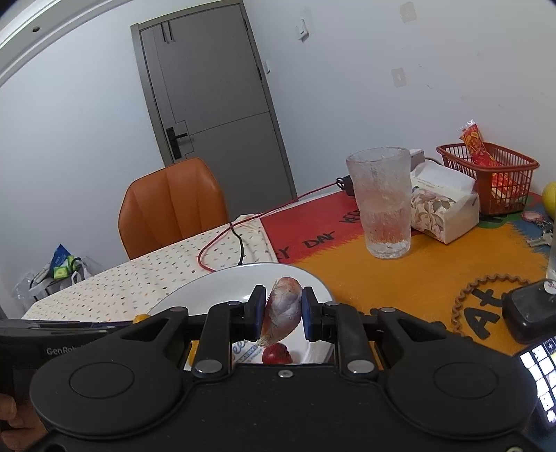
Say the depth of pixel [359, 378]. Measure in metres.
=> 0.053 metres, roughly.
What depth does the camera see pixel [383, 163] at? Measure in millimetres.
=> It's 258 millimetres away.
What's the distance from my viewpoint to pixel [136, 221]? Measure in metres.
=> Its depth is about 0.947 metres.
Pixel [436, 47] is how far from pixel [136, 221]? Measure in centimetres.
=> I'd say 117.7 centimetres.
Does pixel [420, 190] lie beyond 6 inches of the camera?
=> Yes.
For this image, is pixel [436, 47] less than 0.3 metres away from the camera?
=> No.
